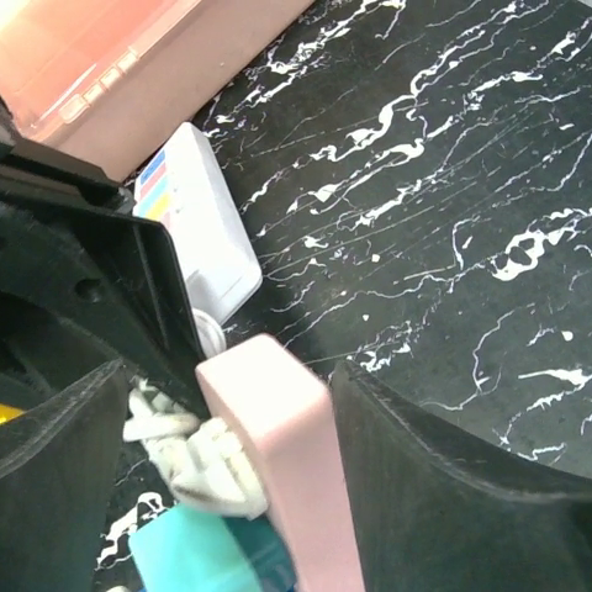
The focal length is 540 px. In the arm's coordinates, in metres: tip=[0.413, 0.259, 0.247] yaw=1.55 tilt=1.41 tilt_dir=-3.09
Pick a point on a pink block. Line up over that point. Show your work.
Pink block: at (285, 469)
Going straight down, the gripper lands at: (250, 389)
Error right in the image ≈ 0.007 m
Error up in the image ≈ -0.023 m
Image right, in the arm's axes = (cos(yaw), sin(yaw)) = (cos(1.55), sin(1.55)) = (0.021, 1.000)
Image up, in the arm's axes = (-sin(yaw), cos(yaw)) = (-1.000, 0.021)
Move = error right × image right + error up × image up = 0.007 × (0.021, 1.000) + (-0.023) × (-1.000, 0.021) = (0.023, 0.007) m
Target = tip + move = (0.413, 0.259) + (0.023, 0.007) = (0.436, 0.266) m
Distance to move = √(0.023² + 0.007²) = 0.024 m
Lined up to begin with (within 0.02 m)? 0.024 ≥ 0.02, so no
